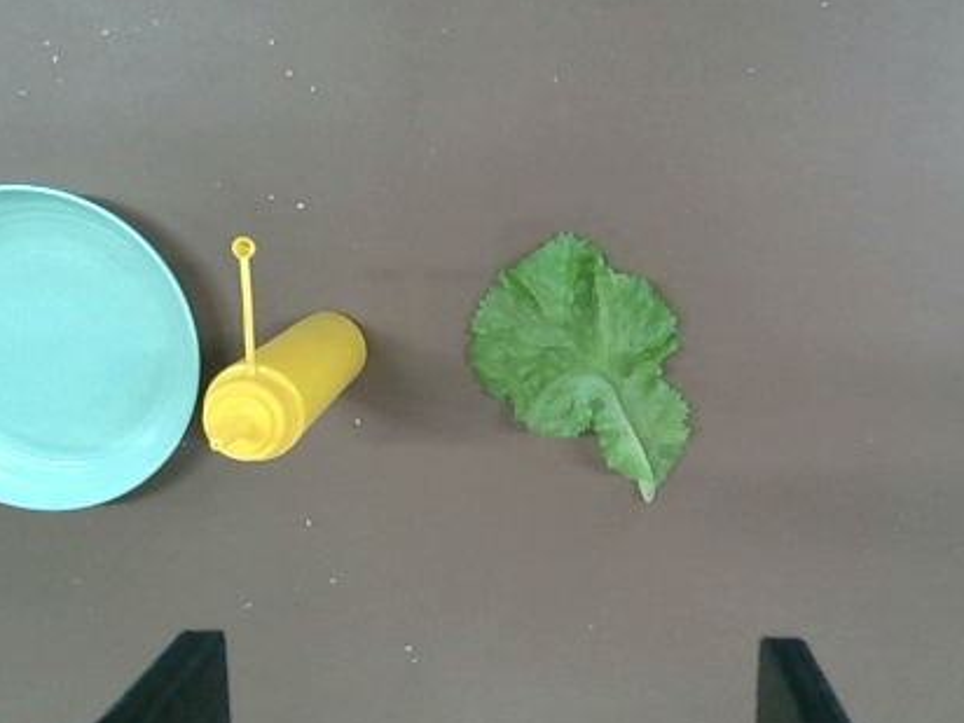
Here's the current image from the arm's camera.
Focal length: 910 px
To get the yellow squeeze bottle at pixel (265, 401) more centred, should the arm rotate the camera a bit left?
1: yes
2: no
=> 1
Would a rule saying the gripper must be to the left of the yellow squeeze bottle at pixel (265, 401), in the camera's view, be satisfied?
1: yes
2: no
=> 2
